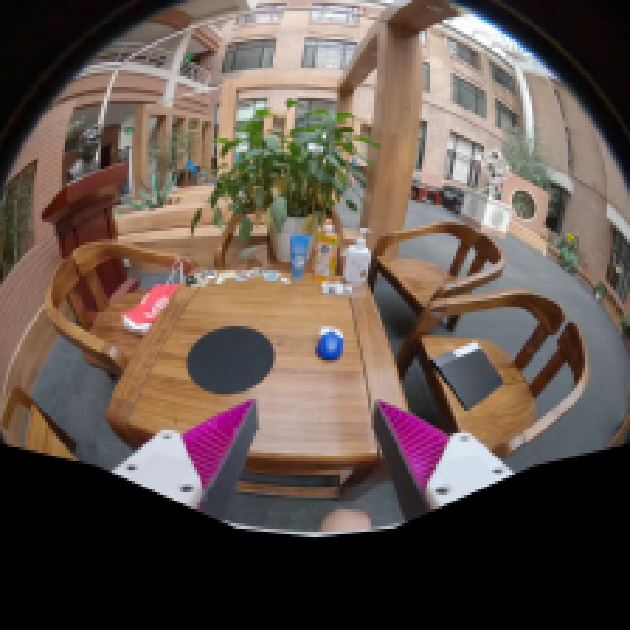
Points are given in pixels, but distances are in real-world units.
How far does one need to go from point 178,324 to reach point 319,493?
711 millimetres

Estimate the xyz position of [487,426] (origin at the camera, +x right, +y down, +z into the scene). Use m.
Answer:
(0.560, 0.363, 0.582)

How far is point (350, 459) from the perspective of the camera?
39.0cm

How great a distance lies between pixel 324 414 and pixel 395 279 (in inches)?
40.33

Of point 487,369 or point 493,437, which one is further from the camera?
point 487,369

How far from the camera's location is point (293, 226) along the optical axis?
115.4 centimetres

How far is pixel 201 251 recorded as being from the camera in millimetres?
1807

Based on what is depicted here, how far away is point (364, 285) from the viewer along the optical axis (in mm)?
858

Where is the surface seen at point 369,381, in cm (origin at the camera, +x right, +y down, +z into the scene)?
(12.3, 15.1, 53.3)

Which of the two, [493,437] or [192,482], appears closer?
[192,482]

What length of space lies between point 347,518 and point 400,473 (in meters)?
0.362

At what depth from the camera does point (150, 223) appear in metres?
2.027

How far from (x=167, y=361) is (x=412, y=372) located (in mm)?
1207

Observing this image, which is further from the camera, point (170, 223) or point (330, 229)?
point (170, 223)

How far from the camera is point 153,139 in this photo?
361.9 cm

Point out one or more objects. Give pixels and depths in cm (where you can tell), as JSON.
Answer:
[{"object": "plant", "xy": [282, 170]}, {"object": "table", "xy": [282, 395], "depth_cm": 48.9}]

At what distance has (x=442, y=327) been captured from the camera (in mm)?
1613

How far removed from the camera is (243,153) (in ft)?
3.403
